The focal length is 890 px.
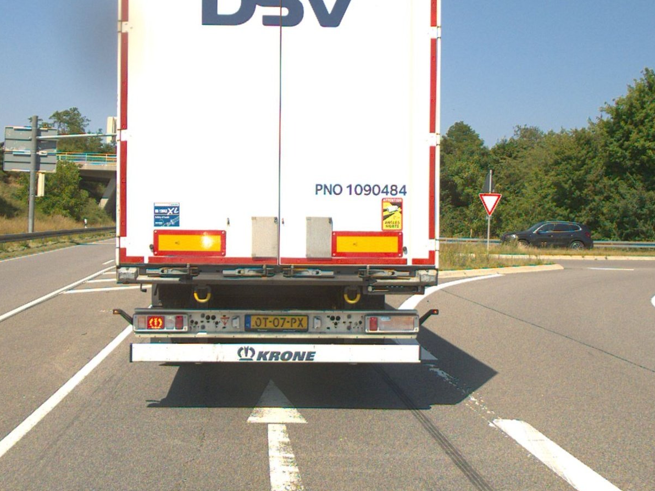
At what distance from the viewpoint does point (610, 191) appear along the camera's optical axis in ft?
181

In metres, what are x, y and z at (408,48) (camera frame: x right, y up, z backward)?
(0.67, 1.57, -7.43)

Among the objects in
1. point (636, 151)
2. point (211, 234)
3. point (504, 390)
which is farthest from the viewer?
point (636, 151)

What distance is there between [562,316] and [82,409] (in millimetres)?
10415

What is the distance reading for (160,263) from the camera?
6894 mm

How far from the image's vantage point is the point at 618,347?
11695mm

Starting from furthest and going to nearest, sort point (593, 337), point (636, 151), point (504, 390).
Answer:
1. point (636, 151)
2. point (593, 337)
3. point (504, 390)

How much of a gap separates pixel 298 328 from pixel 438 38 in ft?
8.46

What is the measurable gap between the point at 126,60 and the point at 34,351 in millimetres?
4574

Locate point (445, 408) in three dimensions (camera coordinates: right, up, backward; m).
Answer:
(0.94, -1.24, -7.19)

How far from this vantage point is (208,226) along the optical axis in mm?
7240

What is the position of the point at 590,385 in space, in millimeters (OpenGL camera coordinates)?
(2525, -1280, -8732)

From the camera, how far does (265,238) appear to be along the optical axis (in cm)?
725

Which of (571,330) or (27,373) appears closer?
(27,373)

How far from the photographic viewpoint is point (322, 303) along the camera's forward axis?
9.59m

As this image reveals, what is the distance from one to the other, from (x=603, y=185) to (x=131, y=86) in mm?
51694

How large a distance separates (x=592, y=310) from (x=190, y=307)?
10527 millimetres

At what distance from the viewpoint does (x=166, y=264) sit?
6.90 metres

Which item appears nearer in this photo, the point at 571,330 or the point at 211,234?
the point at 211,234

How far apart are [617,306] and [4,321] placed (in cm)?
1181

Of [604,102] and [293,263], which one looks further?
[604,102]

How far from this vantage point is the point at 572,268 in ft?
102

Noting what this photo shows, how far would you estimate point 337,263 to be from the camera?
6.98 metres
